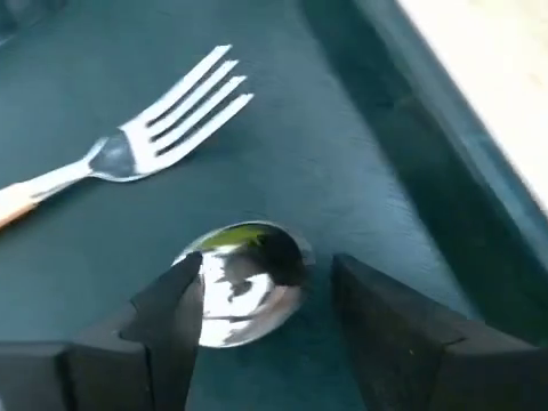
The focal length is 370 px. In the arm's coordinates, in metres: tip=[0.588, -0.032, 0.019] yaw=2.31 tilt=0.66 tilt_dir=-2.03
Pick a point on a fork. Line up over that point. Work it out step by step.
Fork: at (61, 179)
Going straight down, the gripper lands at: (271, 271)
Error right in the image ≈ -0.079 m
Error up in the image ≈ 0.035 m
Image right, in the arm's axes = (cos(yaw), sin(yaw)) = (cos(2.31), sin(2.31)) = (-0.674, 0.739)
Image up, in the arm's axes = (-sin(yaw), cos(yaw)) = (-0.739, -0.674)
Move = error right * image right + error up * image up = -0.079 * (-0.674, 0.739) + 0.035 * (-0.739, -0.674) = (0.027, -0.082) m
New position = tip + move = (0.588, -0.032) + (0.027, -0.082) = (0.615, -0.114) m
Length of the move = sqrt(0.027^2 + (-0.082)^2) = 0.086 m
Lined up before the move (within 0.02 m)? 0.086 >= 0.02, so no
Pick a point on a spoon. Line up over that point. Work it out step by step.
Spoon: at (240, 280)
Going straight down, the gripper lands at: (271, 271)
Error right in the image ≈ -0.009 m
Error up in the image ≈ -0.003 m
Image right, in the arm's axes = (cos(yaw), sin(yaw)) = (cos(2.31), sin(2.31)) = (-0.674, 0.739)
Image up, in the arm's axes = (-sin(yaw), cos(yaw)) = (-0.739, -0.674)
Move = error right * image right + error up * image up = -0.009 * (-0.674, 0.739) + (-0.003) * (-0.739, -0.674) = (0.008, -0.005) m
New position = tip + move = (0.588, -0.032) + (0.008, -0.005) = (0.596, -0.037) m
Length of the move = sqrt(0.008^2 + (-0.005)^2) = 0.009 m
Lined up before the move (within 0.02 m)? 0.009 < 0.02, so yes
